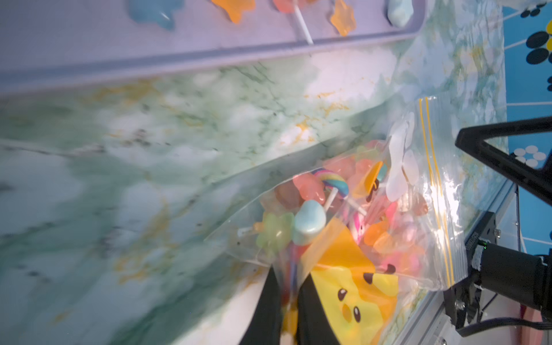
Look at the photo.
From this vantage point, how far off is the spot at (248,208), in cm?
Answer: 11.1
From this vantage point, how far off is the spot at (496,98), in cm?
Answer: 36.5
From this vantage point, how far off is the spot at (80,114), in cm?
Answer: 7.4
